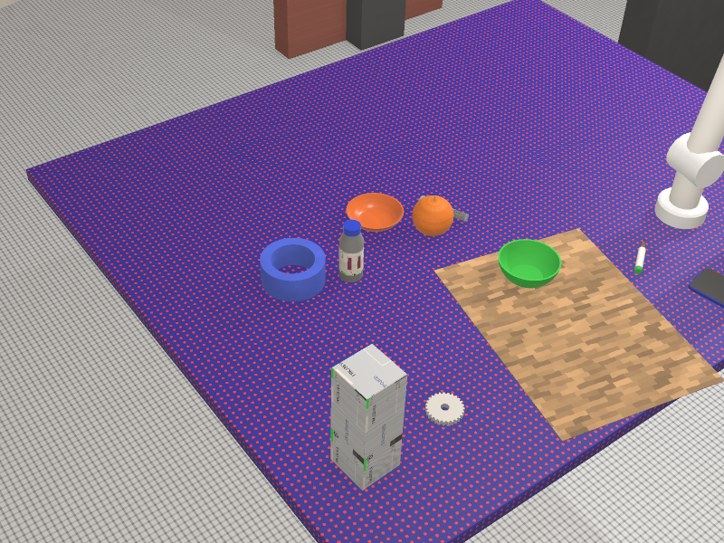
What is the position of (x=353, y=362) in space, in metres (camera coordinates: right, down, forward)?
(-0.011, 0.121, 1.304)

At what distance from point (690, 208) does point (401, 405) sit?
0.810 m

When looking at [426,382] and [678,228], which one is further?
[678,228]

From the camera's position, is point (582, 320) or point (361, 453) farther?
point (582, 320)

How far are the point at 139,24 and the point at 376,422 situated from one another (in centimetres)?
306.8

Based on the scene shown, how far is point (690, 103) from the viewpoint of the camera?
7.141ft

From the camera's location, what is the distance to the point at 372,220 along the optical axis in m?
1.834

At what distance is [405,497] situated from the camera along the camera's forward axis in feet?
4.532

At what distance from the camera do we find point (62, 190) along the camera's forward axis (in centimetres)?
188.3

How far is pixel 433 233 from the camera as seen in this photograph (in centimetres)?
178.2

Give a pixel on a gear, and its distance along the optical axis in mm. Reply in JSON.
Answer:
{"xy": [442, 414], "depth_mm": 1483}

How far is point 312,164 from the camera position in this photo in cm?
196.9

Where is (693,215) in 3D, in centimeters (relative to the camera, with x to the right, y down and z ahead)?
(61.6, -10.3, 182.2)

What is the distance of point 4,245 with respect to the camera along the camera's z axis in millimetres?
2943

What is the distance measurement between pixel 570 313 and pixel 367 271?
35.8cm

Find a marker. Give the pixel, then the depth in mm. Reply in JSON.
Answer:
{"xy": [640, 258], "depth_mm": 1759}

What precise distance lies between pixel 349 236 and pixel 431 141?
0.470 meters

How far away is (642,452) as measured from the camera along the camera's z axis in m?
2.429

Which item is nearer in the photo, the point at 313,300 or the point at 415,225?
the point at 313,300
